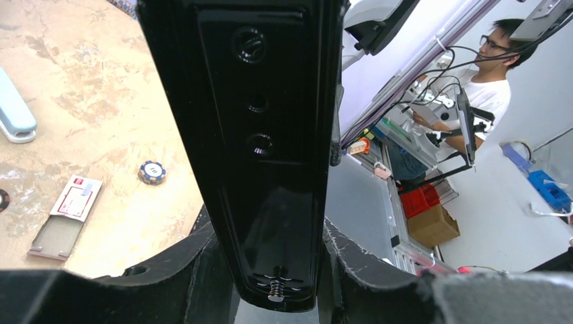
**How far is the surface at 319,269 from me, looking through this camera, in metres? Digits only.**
0.103

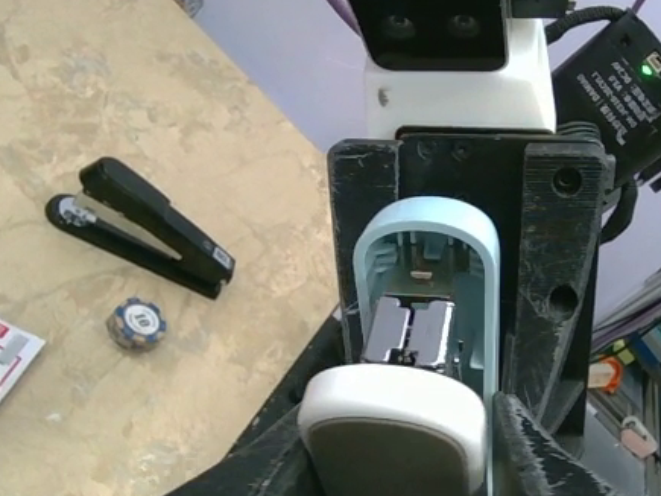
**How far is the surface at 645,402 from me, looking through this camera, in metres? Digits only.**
1.087

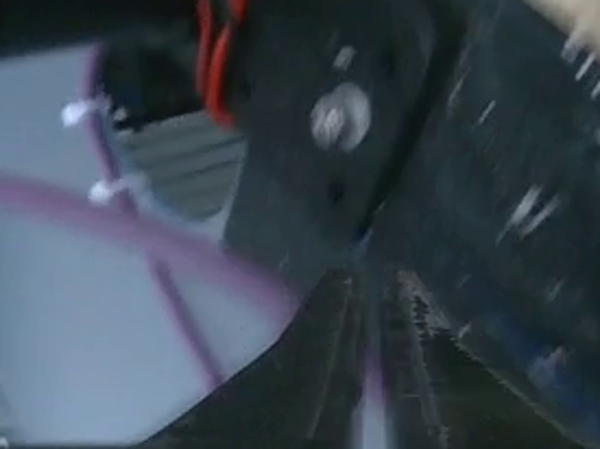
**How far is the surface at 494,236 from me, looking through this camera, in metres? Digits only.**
0.200

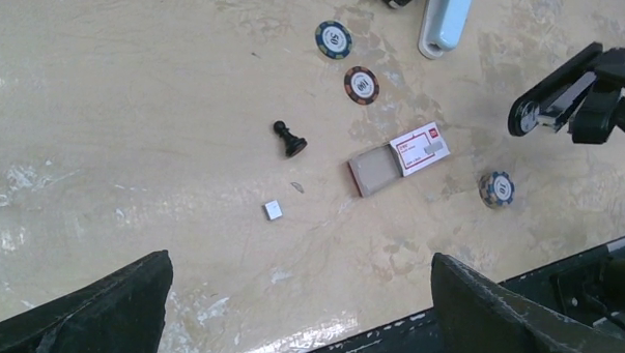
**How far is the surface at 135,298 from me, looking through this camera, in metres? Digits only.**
0.117

